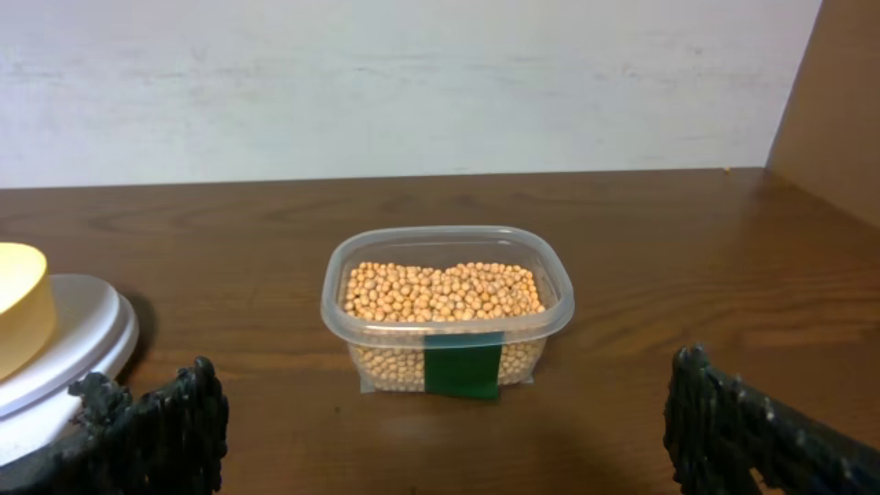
State the lateral offset of the green label at (459, 365) with respect to the gripper tips. Answer: 14 mm right
How far off is the yellow scoop at (29, 316) from the hand's fingertips? Answer: approx. 288 mm
How far in front of the tool tip does the green label at (459, 365) sit along the gripper's axis, ignoring sideways offset? Answer: approx. 147 mm
